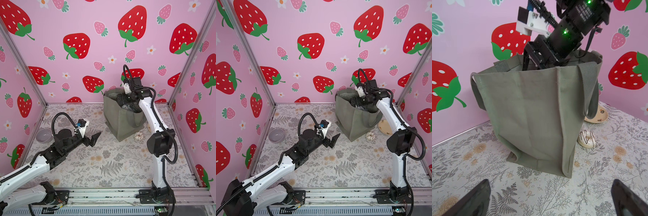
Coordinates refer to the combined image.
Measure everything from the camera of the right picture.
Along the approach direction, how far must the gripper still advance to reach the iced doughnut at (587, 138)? about 29.5 centimeters
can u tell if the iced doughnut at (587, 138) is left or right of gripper right
